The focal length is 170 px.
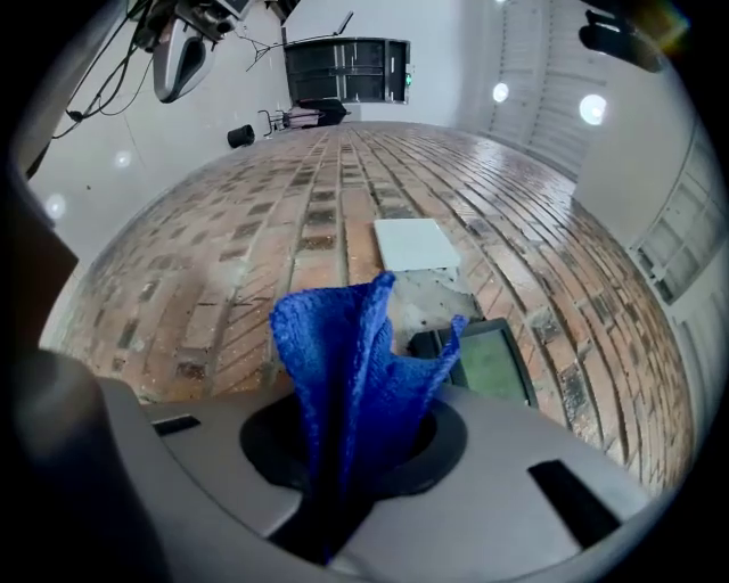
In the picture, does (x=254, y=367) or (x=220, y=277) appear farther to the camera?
(x=220, y=277)

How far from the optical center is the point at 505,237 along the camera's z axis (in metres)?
0.222

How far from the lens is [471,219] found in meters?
0.248

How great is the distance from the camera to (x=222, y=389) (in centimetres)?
10.4

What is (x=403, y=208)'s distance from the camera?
0.862 feet

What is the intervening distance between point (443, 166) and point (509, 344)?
54.9 cm

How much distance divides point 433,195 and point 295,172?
379mm

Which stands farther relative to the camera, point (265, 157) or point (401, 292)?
point (265, 157)

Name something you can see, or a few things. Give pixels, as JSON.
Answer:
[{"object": "blue cloth", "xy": [347, 364]}]

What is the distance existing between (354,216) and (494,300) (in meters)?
0.213

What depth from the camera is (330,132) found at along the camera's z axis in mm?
1127

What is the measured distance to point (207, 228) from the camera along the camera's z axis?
26.1 cm

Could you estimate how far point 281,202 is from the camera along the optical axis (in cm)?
29.4

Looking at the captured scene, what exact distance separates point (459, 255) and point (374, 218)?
0.131 metres

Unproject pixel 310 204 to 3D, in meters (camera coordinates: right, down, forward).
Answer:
(-0.095, -0.148, 0.278)

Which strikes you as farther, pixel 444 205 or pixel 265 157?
pixel 265 157

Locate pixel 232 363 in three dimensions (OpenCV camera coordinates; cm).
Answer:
(-11.2, 6.4, 11.9)

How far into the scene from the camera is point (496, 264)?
0.607 ft
